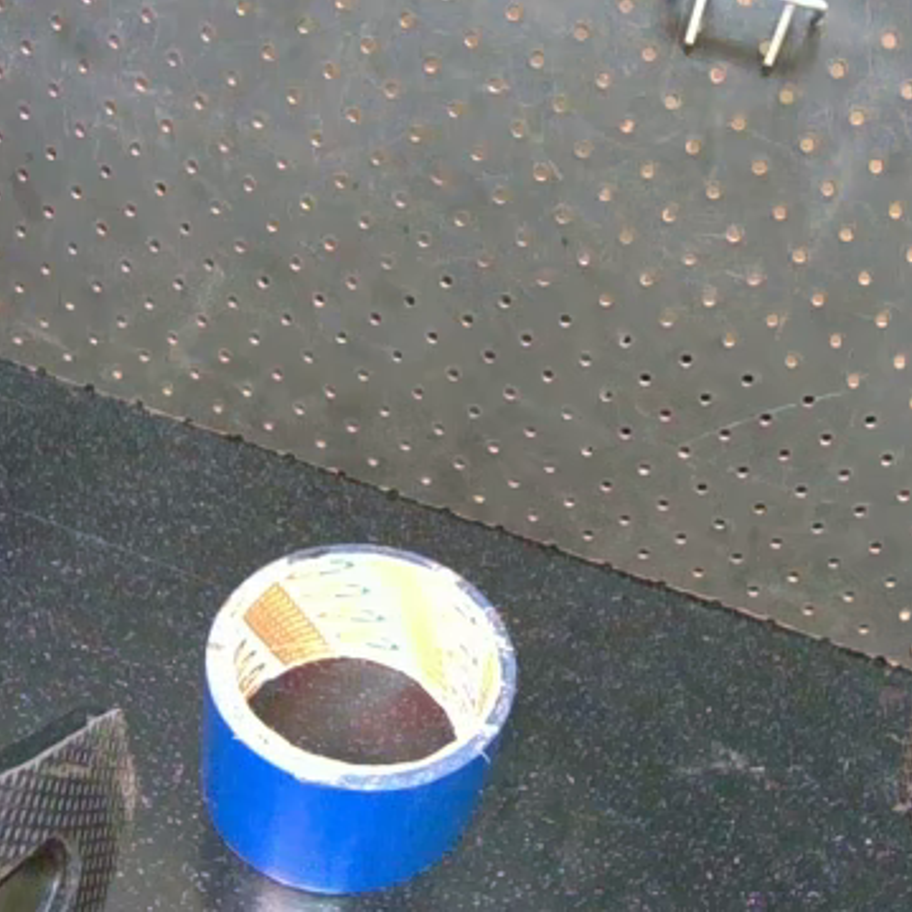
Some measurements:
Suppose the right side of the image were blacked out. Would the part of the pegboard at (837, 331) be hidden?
yes
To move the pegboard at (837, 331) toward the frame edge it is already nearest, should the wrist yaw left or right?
left
